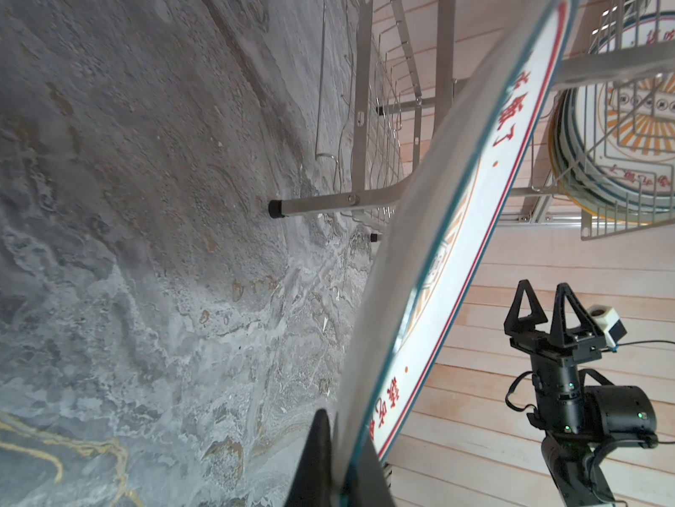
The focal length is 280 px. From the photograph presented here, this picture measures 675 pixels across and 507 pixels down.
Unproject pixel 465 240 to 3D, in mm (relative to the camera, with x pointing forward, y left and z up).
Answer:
(143, -65, 6)

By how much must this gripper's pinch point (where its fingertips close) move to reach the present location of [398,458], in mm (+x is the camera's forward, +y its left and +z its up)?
(679, -170, -479)

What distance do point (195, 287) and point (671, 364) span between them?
103.2 centimetres

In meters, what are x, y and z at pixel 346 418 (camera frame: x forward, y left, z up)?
(0.072, -0.002, -0.040)

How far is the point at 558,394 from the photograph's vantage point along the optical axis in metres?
0.388

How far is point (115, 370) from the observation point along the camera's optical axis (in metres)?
0.146

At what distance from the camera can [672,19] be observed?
275mm

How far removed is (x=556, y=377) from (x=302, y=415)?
1.145 ft

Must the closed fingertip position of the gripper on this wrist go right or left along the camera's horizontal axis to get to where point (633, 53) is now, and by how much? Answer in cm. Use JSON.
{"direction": "right", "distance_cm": 16.2}

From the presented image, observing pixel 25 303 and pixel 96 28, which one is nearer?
pixel 25 303

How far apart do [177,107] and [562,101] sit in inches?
15.60

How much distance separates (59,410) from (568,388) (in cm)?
52.3

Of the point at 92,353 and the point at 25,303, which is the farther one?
the point at 92,353

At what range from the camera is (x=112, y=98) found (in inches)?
5.62

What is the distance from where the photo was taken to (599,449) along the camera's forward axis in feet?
1.208

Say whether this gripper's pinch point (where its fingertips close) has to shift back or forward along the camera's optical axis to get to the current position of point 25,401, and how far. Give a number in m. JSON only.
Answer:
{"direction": "forward", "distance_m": 0.022}

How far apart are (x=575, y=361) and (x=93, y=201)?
19.89 inches

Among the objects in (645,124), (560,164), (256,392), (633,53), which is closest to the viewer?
(633,53)

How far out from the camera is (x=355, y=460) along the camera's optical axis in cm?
6.7

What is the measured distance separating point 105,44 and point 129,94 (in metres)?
0.020

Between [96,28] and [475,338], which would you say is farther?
[475,338]

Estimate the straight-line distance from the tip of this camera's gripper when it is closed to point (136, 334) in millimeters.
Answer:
127

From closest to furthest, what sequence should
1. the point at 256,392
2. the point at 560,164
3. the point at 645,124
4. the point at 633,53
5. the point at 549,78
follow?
the point at 549,78 < the point at 633,53 < the point at 256,392 < the point at 645,124 < the point at 560,164

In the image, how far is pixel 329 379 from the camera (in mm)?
377

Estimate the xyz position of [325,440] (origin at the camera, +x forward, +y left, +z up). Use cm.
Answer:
(7.7, 0.3, -4.8)

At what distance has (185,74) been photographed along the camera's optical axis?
0.179 meters

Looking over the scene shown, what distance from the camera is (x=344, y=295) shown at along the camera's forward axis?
1.366 feet
